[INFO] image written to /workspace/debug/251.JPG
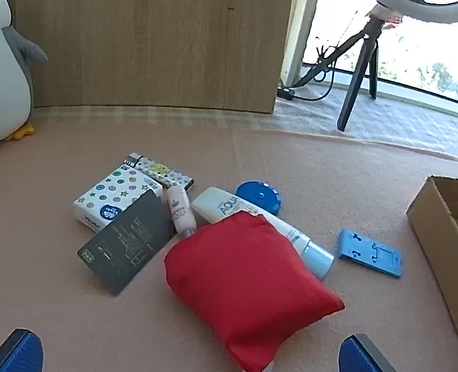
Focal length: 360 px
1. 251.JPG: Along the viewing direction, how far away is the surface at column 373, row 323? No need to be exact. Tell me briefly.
299 mm, roughly.
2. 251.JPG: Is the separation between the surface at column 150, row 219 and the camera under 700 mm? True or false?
True
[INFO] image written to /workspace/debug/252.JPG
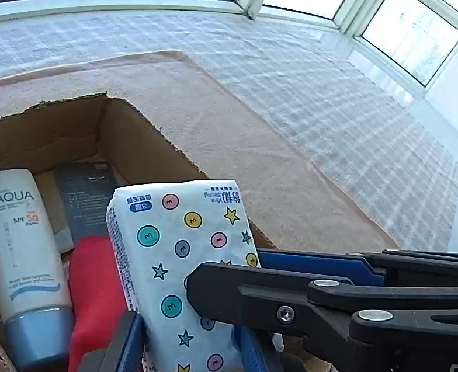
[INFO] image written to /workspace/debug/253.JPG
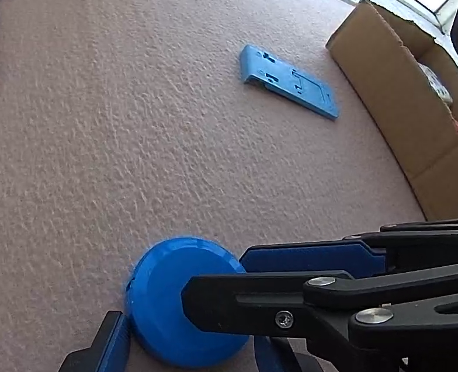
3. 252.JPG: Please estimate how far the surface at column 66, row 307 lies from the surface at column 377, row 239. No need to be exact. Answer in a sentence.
My estimate is 360 mm.
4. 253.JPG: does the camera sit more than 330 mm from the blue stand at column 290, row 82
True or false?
False
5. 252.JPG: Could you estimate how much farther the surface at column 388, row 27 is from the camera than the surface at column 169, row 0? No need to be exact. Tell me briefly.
671 mm farther.
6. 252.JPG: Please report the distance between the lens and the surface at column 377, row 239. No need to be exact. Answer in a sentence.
It's roughly 411 mm from the lens.
